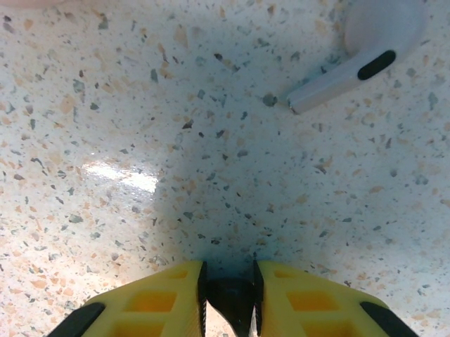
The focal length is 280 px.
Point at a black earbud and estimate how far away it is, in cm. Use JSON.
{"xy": [230, 301], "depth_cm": 8.8}
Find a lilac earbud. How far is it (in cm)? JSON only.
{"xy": [365, 57], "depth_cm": 5.7}
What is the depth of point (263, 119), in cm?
7.4
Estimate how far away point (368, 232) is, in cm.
8.5
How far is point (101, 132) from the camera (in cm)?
7.7
